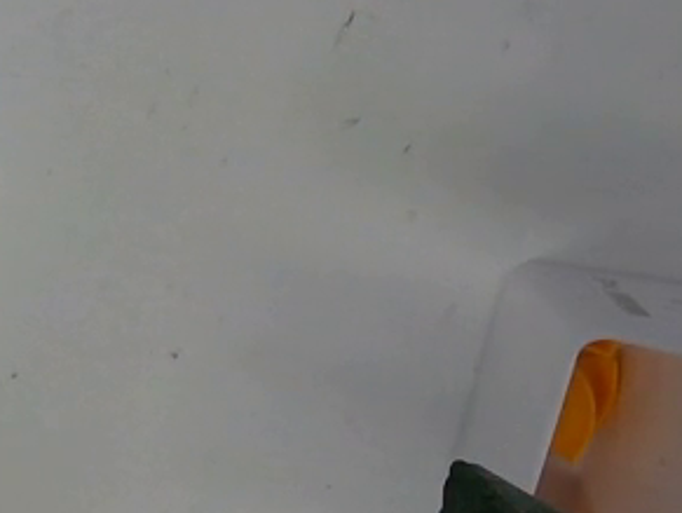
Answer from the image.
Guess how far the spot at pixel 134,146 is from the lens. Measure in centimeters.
29.7
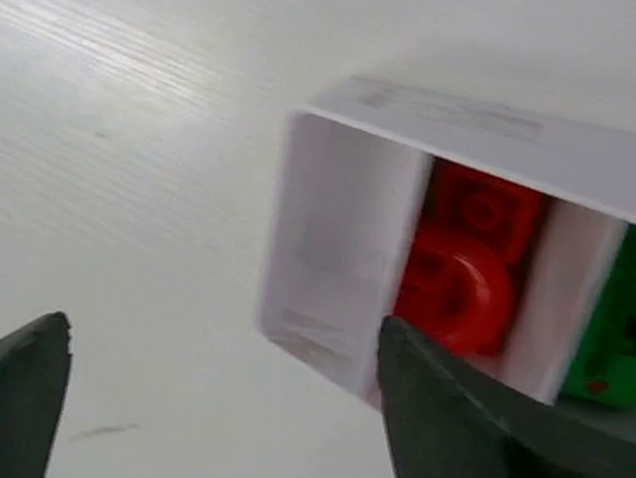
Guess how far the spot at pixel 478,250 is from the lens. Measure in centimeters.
25.1
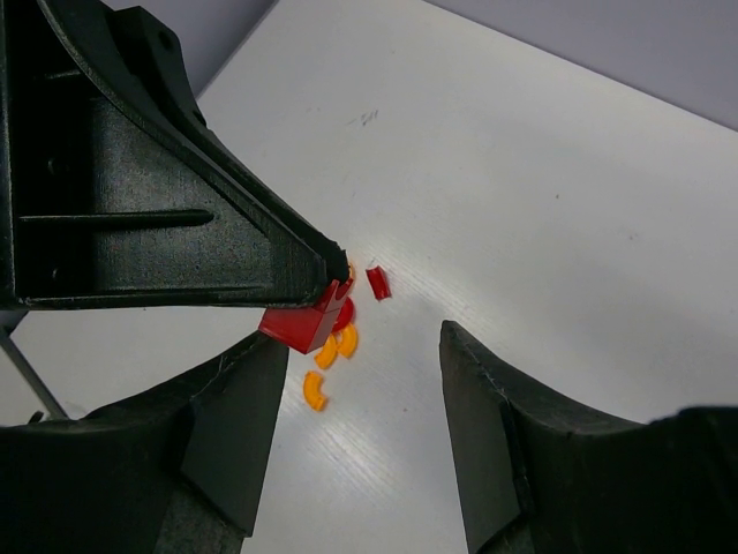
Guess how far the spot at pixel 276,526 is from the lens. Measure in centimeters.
45.7
